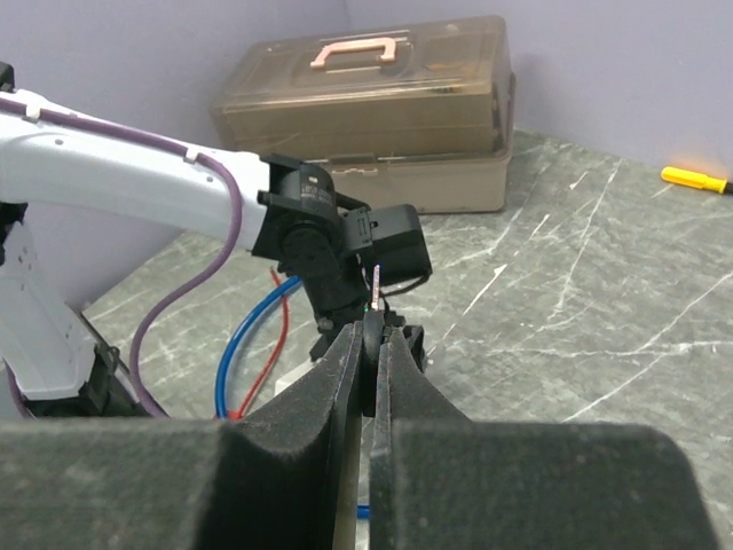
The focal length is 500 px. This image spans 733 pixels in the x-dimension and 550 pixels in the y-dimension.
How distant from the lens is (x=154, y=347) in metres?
0.722

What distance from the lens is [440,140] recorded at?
0.658 metres

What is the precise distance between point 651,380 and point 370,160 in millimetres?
445

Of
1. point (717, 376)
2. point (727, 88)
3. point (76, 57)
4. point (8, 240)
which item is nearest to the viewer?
point (8, 240)

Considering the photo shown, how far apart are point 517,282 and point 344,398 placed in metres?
0.590

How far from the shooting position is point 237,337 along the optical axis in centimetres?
67.1

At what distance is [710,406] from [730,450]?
0.151 feet

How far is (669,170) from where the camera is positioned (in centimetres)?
68.7

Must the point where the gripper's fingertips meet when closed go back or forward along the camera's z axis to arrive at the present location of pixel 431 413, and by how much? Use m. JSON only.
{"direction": "back", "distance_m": 0.069}

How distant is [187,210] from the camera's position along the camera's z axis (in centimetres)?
36.5

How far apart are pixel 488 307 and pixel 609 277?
0.518 ft

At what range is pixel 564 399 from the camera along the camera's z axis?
530 mm

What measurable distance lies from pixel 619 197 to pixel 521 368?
314mm

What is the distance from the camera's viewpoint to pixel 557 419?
1.700 feet

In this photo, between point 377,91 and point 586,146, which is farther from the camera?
point 586,146

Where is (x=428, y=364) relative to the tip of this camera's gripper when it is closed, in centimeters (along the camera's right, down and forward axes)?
(7.4, 9.1, 44.9)

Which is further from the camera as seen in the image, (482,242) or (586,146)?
(586,146)

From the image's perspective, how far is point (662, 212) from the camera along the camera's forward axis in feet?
2.155

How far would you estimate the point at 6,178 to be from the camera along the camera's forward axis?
335mm

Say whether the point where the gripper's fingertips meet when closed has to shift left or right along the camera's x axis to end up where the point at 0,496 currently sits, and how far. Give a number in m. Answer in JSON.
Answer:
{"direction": "left", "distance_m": 0.025}

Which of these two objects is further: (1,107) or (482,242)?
(482,242)

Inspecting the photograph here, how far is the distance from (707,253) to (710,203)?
0.311ft

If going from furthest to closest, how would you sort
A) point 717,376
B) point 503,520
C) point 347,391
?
point 717,376 → point 347,391 → point 503,520

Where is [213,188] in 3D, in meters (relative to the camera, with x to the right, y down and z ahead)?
(-0.109, -0.062, 0.360)

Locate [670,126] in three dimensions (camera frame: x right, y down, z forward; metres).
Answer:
(0.421, -0.205, 0.661)

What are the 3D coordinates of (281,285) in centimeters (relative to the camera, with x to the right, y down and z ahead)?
(-12.1, 1.6, 71.7)

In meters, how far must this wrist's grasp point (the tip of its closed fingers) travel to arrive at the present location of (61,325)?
0.431
